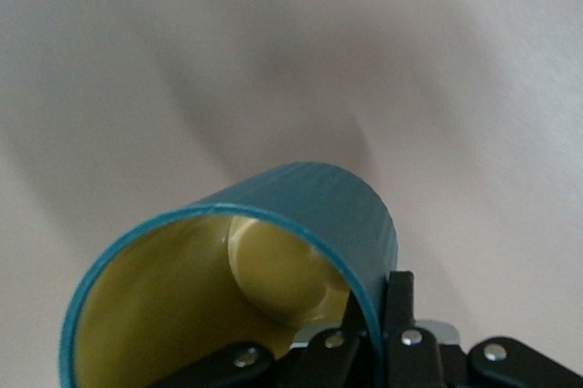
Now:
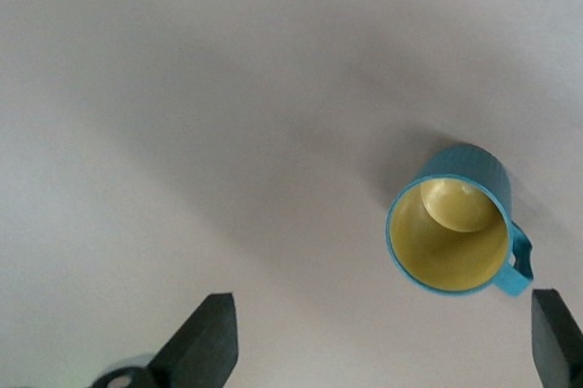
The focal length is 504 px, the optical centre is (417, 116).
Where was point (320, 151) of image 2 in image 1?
[235, 140]
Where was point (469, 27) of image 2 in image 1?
[517, 59]
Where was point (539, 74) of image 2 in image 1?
[582, 160]
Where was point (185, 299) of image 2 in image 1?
out of view
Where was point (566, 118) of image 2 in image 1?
out of view
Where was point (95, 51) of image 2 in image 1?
out of view
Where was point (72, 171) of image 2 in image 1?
out of view
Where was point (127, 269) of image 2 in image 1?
out of view
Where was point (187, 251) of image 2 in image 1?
out of view
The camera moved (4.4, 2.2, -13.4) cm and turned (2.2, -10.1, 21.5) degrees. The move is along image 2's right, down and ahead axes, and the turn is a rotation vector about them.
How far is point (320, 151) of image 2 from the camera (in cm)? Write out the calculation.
Same point in image 1: (235, 140)
Lens distortion: small
Without the rotation = (235, 140) rotated by (-2.2, 10.1, -21.5) degrees = (352, 204)
Parallax in y = 204 − 151 = 53 px
Pixels from centre = 204 − 116 = 88 px
Depth = (focal length × move down − pixels from centre × move ahead) / parallax = (504 × 2.2 − 88 × (-13.4)) / 53 = (1108.8 − (-1179.2)) / 53 = 2288 / 53 = 43.2 cm
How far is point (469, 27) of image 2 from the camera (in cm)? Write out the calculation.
Same point in image 1: (517, 59)
Lens distortion: small
Without the rotation = (517, 59) rotated by (-2.2, 10.1, -21.5) degrees = (585, 25)
Parallax in x = 585 − 469 = 116 px
Pixels from centre = 585 − 417 = 168 px
Depth = (focal length × move right − pixels from centre × move ahead) / parallax = (504 × 4.4 − 168 × (-13.4)) / 116 = (2217.6 − (-2251.2)) / 116 = 4468.8 / 116 = 38.5 cm
